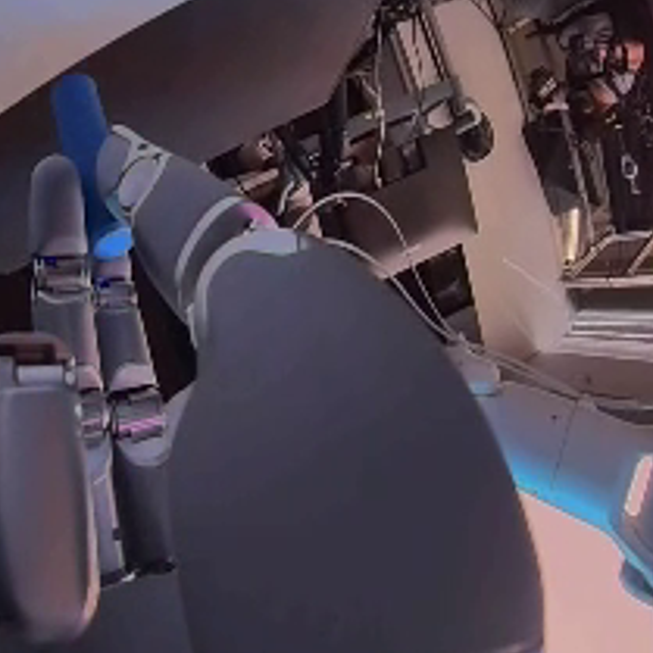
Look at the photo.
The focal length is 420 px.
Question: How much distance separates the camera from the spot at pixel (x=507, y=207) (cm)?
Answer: 298.5 centimeters from the camera.

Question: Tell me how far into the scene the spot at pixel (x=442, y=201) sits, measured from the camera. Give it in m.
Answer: Roughly 1.520 meters.

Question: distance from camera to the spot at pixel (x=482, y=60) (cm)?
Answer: Depth: 275.0 centimeters.

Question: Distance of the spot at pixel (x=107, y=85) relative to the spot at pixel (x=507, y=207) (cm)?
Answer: That's roughly 316.5 centimeters.

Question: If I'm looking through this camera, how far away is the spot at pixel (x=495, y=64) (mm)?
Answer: Depth: 2760 millimeters.

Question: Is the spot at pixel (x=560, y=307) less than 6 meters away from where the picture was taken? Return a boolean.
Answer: True

